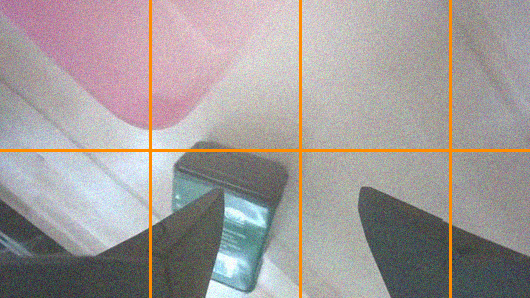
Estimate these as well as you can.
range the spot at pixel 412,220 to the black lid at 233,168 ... 89 mm
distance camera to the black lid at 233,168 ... 141 mm
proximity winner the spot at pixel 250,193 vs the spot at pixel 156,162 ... The spot at pixel 250,193
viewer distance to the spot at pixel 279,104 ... 137 mm
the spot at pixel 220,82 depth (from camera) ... 139 mm
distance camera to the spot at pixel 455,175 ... 132 mm
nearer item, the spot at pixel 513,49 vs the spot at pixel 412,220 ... The spot at pixel 412,220
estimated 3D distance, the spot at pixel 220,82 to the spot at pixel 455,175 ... 127 mm
